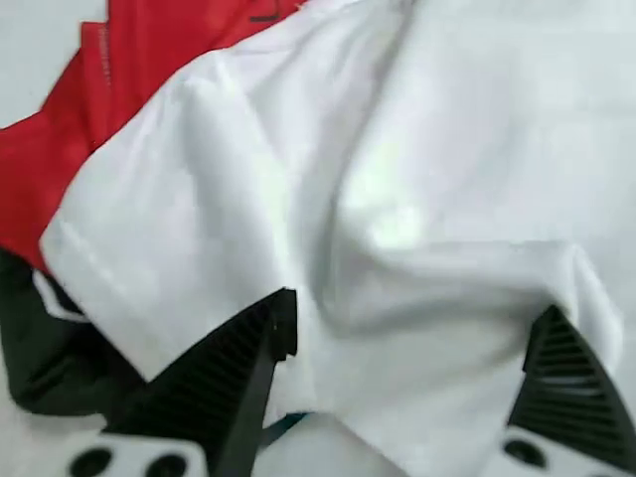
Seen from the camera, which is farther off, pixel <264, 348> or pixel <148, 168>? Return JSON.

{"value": "pixel <148, 168>"}

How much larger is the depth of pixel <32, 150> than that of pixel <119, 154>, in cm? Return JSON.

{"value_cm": 4}

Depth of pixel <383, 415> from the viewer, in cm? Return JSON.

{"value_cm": 15}

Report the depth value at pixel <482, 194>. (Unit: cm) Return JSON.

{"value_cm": 17}

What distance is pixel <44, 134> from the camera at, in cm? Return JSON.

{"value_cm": 22}

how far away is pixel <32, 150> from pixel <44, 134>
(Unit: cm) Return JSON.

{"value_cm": 1}

